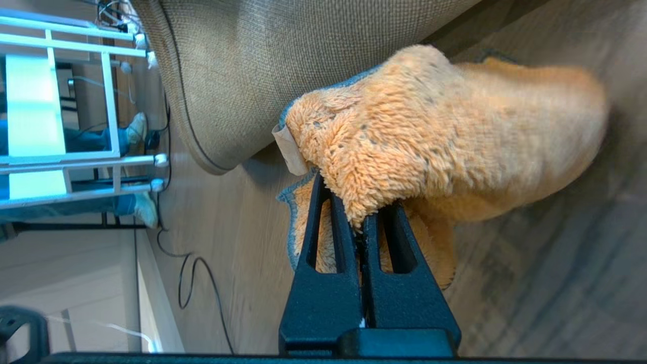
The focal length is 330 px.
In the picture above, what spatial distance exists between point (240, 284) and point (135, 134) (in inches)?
44.11

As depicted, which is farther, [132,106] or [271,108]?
[132,106]

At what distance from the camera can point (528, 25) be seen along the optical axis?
8.60 inches

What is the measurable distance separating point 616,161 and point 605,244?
0.053m

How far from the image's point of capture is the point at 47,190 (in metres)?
1.116

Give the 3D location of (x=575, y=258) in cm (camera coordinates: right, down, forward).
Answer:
(17.0, 5.2, 21.6)

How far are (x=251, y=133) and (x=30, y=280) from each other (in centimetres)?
251.3

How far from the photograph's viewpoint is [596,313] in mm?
211

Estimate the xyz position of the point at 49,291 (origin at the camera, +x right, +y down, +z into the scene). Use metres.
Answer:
(-1.757, 0.702, 2.069)

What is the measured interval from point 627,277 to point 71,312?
2.727 meters

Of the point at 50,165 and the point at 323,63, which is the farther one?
the point at 50,165

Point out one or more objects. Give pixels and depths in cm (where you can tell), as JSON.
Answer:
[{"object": "planks", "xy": [530, 278], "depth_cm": 24.0}, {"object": "cloth", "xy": [429, 132]}]

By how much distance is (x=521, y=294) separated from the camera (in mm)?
247

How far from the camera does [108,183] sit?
1256 mm

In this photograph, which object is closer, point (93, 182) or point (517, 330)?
point (517, 330)

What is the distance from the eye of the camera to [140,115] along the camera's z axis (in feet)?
4.860

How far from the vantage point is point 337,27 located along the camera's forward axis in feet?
0.728

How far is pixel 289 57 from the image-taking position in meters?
0.257
